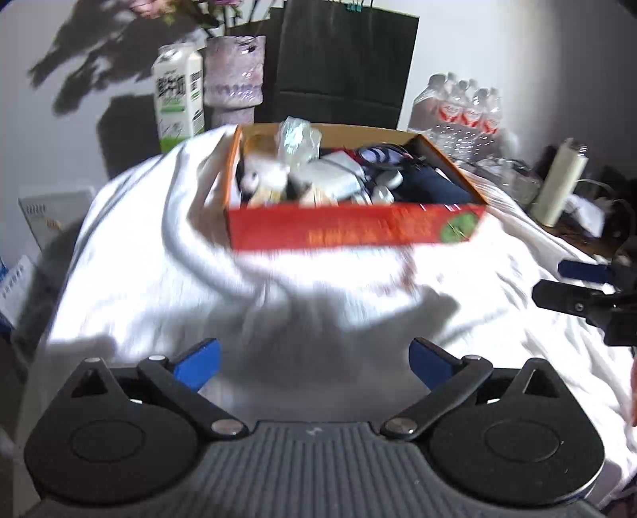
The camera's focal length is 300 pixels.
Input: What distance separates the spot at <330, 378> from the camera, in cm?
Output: ~23.8 cm
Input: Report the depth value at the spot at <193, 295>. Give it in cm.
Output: ~28.5 cm
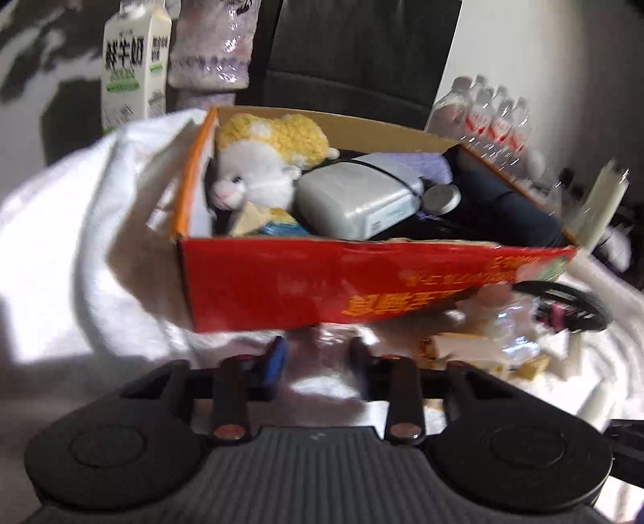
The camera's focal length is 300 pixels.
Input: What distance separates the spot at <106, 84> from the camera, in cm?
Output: ~25.2 cm
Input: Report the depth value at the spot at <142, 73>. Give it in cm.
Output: ~25.9 cm
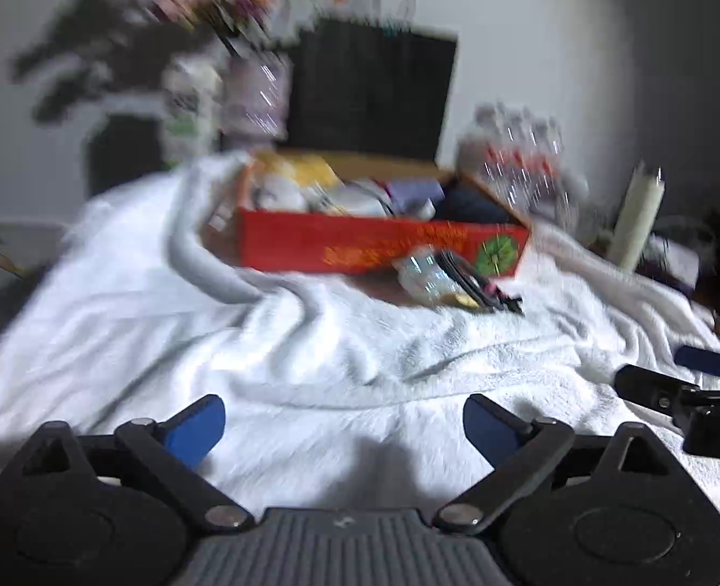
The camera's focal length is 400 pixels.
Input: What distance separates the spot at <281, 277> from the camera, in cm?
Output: ~40.3 cm
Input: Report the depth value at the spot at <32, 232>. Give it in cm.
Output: ~78.3 cm
